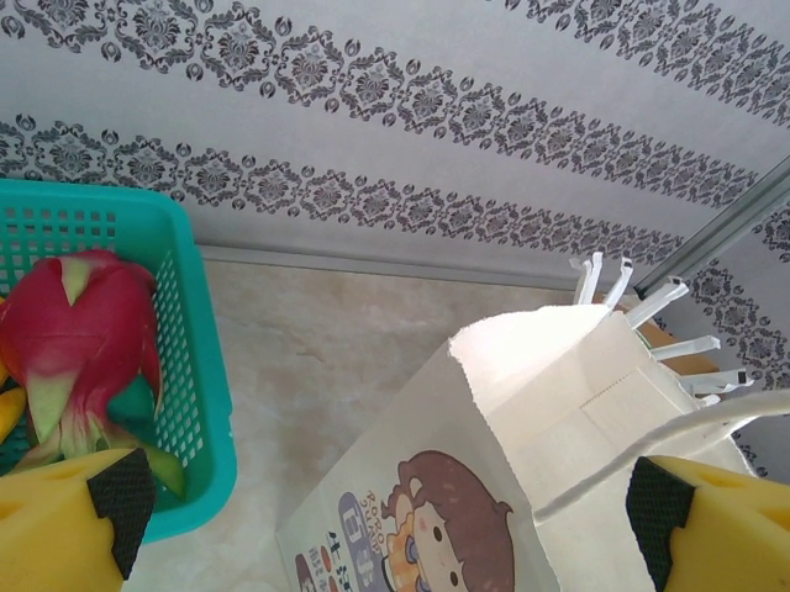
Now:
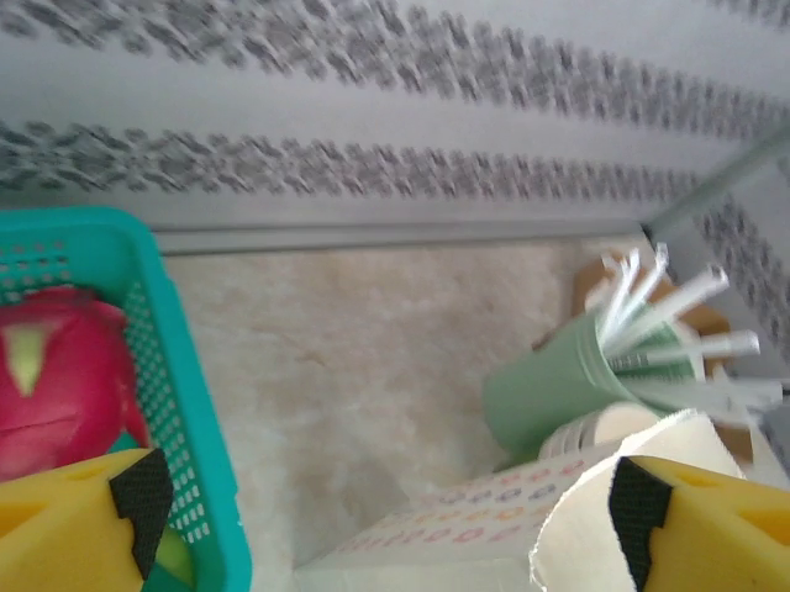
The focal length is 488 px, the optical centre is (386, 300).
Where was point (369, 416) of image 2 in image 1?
[360, 410]
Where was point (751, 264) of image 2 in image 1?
[741, 324]
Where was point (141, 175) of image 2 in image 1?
[183, 187]
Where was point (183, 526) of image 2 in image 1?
[180, 453]
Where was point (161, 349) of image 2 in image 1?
[182, 299]
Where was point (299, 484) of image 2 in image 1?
[288, 458]
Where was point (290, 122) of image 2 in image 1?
[309, 150]
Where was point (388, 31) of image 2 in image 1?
[391, 79]
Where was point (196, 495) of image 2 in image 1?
[195, 415]
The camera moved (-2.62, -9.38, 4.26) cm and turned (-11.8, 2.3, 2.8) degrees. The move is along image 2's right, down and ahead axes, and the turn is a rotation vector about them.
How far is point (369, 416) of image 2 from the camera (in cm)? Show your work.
Same point in image 1: (360, 410)
Lens distortion: small
With the camera's turn undone = (360, 410) rotated by (11.8, -2.3, -2.8) degrees = (344, 309)
Disparity in y = 309 - 416 = -107 px
Pixels from centre = 309 - 300 = 9 px
Depth = (focal length * move down - pixels from centre * move ahead) / disparity = (488 * (-9.38) - 9 * 4.26) / (-107) = (-4577.44 - 38.34) / (-107) = -4615.78 / (-107) = 43.1 cm
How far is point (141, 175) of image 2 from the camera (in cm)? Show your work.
Same point in image 1: (183, 187)
Lens distortion: small
With the camera's turn undone = (183, 187) rotated by (11.8, -2.3, -2.8) degrees = (135, 83)
Disparity in y = 83 - 175 = -92 px
Pixels from centre = 83 - 300 = -217 px
Depth = (focal length * move down - pixels from centre * move ahead) / disparity = (488 * (-9.38) - (-217) * 4.26) / (-92) = (-4577.44 - (-924.42)) / (-92) = -3653.02 / (-92) = 39.7 cm
